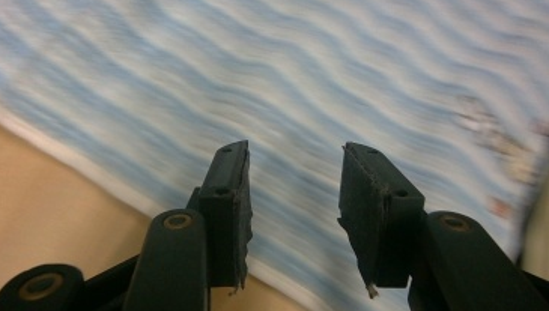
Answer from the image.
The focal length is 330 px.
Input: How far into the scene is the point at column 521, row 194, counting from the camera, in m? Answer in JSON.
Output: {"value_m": 0.178}
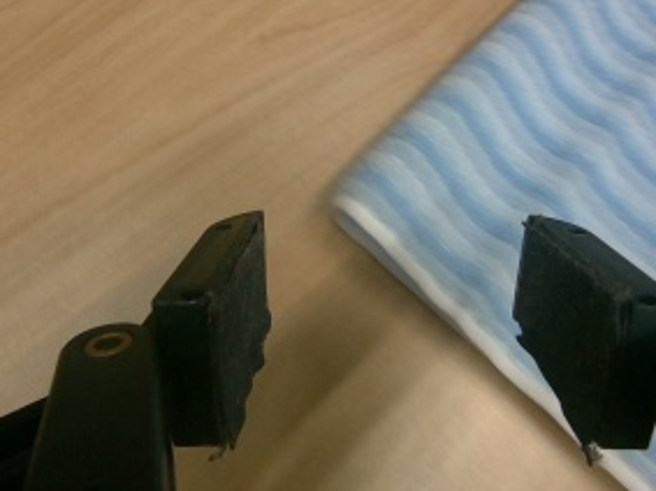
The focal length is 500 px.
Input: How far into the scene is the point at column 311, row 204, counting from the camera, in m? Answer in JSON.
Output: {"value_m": 0.161}
